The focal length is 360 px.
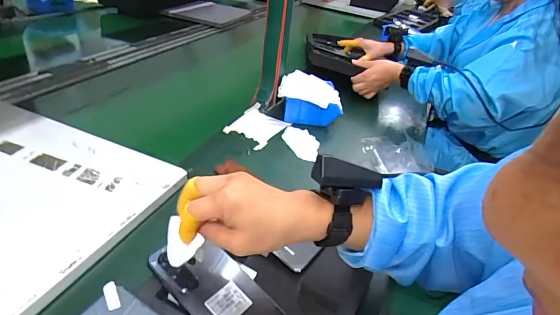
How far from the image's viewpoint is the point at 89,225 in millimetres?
494

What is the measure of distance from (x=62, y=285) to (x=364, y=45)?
3.248ft

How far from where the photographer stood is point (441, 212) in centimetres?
37.5

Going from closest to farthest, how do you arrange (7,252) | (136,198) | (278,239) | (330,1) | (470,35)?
(278,239)
(7,252)
(136,198)
(470,35)
(330,1)

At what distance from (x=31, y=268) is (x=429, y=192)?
454 mm

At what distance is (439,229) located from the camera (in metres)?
0.372

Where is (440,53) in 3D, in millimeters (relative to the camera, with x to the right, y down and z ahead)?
(530, -343, 1153)

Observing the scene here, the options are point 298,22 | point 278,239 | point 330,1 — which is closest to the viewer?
point 278,239

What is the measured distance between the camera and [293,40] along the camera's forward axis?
1750mm

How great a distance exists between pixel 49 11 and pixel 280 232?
4.539 ft

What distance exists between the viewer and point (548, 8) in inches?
31.99

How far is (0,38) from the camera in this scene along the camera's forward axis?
1086 mm

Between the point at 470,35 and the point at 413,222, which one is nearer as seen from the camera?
the point at 413,222

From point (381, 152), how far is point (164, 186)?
429 millimetres

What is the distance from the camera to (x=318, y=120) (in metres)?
0.805

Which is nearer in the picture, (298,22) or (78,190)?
(78,190)

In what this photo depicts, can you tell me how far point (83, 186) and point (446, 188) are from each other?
497mm

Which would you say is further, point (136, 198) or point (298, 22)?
point (298, 22)

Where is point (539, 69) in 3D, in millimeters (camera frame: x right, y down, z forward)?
(588, -199, 783)

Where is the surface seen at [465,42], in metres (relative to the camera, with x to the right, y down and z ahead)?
(0.554, -0.343, 1.039)

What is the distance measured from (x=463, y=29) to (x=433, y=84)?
409mm

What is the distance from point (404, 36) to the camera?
1124 mm

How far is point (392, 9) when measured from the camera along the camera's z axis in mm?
2423
